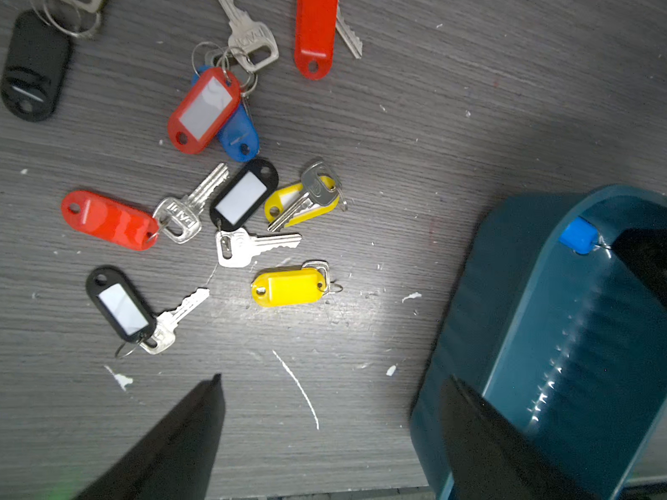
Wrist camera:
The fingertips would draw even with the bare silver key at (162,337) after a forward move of 7.4 centimeters.
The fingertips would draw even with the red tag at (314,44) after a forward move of 12.4 centimeters.
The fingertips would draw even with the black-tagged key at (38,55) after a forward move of 9.6 centimeters.
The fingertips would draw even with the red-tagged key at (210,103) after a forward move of 10.1 centimeters.
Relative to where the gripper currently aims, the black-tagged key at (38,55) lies 13.7 centimeters left and 10.0 centimeters up.
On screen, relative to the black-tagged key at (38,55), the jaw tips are lower.
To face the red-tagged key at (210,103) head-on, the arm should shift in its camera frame up.
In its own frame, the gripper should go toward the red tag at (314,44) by 0.5 centimeters left and 10.7 centimeters up.
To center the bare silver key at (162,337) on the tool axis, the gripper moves 10.4 centimeters left and 4.7 centimeters down.
